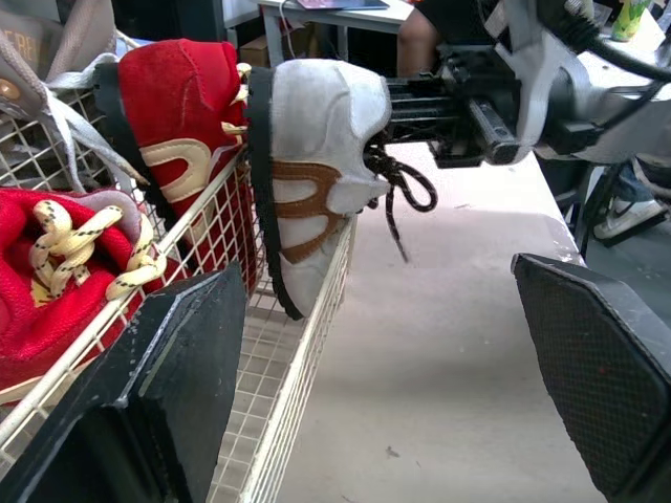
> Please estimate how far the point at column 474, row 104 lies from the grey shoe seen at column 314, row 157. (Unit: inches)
distance from the point at column 474, row 104 to the grey shoe seen at column 314, row 157 is roughly 3.2 inches
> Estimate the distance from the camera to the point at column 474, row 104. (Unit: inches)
The camera is separated from the point at column 474, row 104 by 7.8 inches.
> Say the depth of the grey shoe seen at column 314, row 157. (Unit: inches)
The grey shoe seen at column 314, row 157 appears at a camera distance of 7.3 inches.
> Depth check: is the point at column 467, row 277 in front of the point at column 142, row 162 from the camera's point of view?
No.
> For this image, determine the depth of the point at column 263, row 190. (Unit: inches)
The range from the camera to the point at column 263, row 190 is 7.8 inches.
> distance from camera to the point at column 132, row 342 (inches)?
The picture puts the point at column 132, row 342 at a depth of 2.5 inches.
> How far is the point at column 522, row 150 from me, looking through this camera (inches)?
In camera coordinates, the point at column 522, row 150 has a depth of 8.0 inches.
